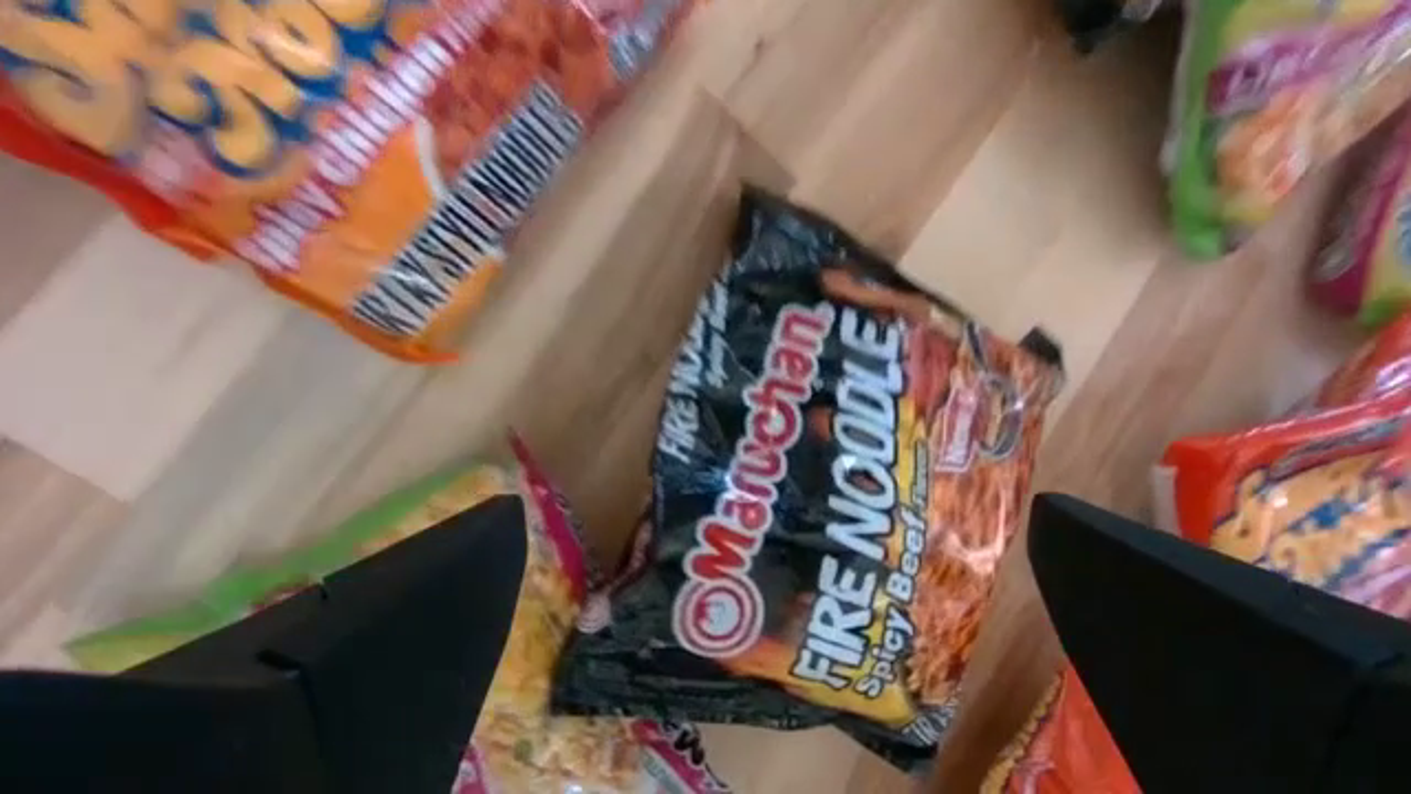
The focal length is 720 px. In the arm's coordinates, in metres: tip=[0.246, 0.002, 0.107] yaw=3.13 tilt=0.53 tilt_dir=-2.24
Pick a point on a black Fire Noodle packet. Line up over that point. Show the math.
Black Fire Noodle packet: pixel (827, 519)
Spot straight below the gripper: (657, 499)
Offset right in the picture ~ 0.042 m
Offset up in the picture ~ -0.005 m
Picture right, in the arm's axes = (cos(yaw), sin(yaw)) = (cos(3.13), sin(3.13)) = (-1.000, 0.012)
Picture up, in the arm's axes = (-sin(yaw), cos(yaw)) = (-0.012, -1.000)
Move = offset right * picture right + offset up * picture up = 0.042 * (-1.000, 0.012) + (-0.005) * (-0.012, -1.000) = (-0.042, 0.006) m
Target = tip + move = (0.246, 0.002) + (-0.042, 0.006) = (0.204, 0.008) m
Distance to move = sqrt((-0.042)**2 + 0.006**2) = 0.042 m
Lined up before the move (within 0.02 m)? 0.042 >= 0.02, so no
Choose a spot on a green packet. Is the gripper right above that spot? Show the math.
Green packet: pixel (539, 689)
Spot straight below the gripper: (657, 499)
Offset right in the picture ~ -0.027 m
Offset up in the picture ~ -0.044 m
Picture right, in the arm's axes = (cos(yaw), sin(yaw)) = (cos(3.13), sin(3.13)) = (-1.000, 0.012)
Picture up, in the arm's axes = (-sin(yaw), cos(yaw)) = (-0.012, -1.000)
Move = offset right * picture right + offset up * picture up = -0.027 * (-1.000, 0.012) + (-0.044) * (-0.012, -1.000) = (0.028, 0.044) m
Target = tip + move = (0.246, 0.002) + (0.028, 0.044) = (0.274, 0.046) m
Distance to move = sqrt(0.028**2 + 0.044**2) = 0.052 m
Lined up (within 0.02 m)? 0.052 >= 0.02, so no
